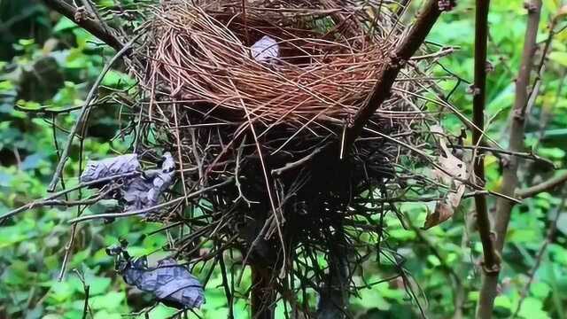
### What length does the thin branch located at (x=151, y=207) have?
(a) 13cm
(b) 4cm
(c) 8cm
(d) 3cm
c

